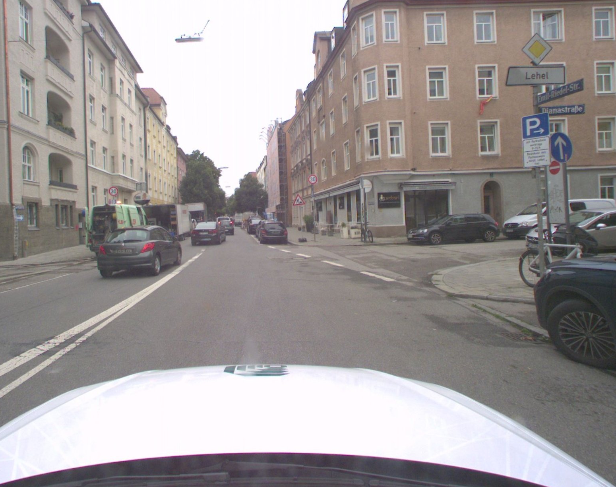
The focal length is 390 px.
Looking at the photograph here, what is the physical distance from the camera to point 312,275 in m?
10.6

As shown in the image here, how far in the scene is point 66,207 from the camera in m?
23.1

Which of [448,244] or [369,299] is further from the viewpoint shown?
[448,244]

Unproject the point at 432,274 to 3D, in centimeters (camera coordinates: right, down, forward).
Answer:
(321, 77, 1091)

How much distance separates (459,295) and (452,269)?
12.0 feet

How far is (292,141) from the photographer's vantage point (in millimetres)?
54335

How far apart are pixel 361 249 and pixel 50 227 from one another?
17.7m

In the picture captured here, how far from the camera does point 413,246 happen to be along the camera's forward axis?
18.4m

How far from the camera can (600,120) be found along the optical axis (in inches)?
1028

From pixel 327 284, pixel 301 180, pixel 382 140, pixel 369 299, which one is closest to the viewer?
pixel 369 299

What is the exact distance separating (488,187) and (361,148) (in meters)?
9.40

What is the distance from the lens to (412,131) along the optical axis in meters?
24.0

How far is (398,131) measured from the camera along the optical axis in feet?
78.1

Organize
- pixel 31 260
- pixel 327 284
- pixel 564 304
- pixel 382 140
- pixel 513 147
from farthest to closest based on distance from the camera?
pixel 513 147, pixel 382 140, pixel 31 260, pixel 327 284, pixel 564 304

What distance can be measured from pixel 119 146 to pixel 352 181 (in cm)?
2114

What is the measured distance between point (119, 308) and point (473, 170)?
22.9 metres

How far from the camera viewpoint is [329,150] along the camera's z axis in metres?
33.8

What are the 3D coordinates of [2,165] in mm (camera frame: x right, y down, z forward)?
(-14737, -3672, 16438)

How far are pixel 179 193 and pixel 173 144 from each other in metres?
9.65

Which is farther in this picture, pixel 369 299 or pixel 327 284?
pixel 327 284

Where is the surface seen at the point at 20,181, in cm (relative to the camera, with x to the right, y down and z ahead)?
(-1481, -314, 1776)

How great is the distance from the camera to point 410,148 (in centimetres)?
2369

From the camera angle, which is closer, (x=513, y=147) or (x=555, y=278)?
(x=555, y=278)
